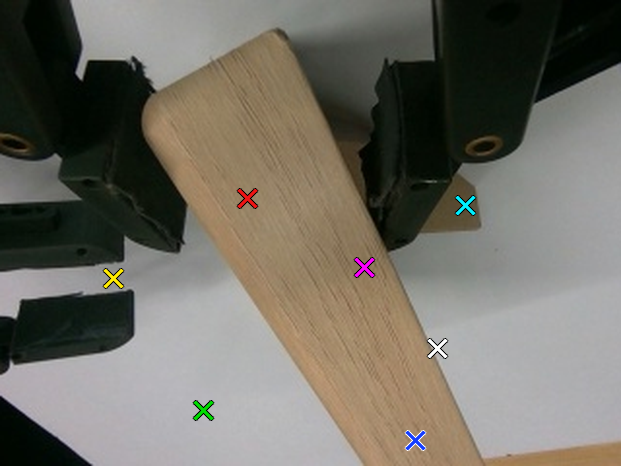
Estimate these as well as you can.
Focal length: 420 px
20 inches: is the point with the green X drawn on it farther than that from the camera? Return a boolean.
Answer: false
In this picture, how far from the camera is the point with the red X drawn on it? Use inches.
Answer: 2.8 inches
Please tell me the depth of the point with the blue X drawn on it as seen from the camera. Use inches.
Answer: 3.6 inches
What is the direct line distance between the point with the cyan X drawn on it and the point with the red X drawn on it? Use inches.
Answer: 4.9 inches
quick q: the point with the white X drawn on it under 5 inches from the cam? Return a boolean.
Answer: false
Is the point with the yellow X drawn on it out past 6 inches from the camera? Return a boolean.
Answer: true
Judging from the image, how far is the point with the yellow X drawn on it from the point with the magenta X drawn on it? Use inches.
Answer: 9.6 inches
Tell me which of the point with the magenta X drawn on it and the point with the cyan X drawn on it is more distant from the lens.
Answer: the point with the cyan X drawn on it
